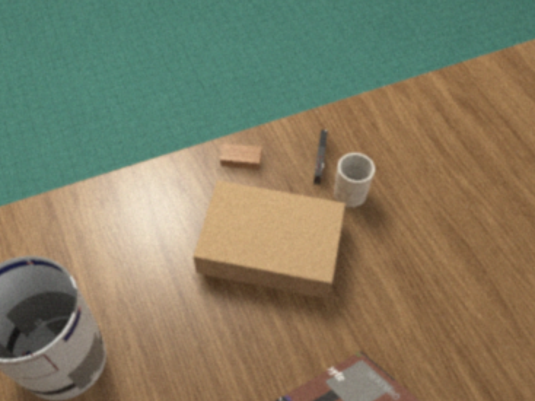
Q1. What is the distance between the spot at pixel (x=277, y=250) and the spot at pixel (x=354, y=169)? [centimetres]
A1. Roughly 14.4 centimetres.

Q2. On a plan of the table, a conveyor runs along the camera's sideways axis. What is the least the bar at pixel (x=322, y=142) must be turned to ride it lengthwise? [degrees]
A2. Roughly 81°.

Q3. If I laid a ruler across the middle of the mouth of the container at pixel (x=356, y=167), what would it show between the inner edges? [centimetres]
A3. Roughly 3.5 centimetres.

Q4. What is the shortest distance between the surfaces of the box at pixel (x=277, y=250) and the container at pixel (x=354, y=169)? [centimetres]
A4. Roughly 2.0 centimetres.

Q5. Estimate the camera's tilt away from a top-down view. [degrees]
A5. Roughly 34°.

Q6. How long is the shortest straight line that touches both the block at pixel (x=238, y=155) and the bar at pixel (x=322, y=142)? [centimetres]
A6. Roughly 6.5 centimetres.

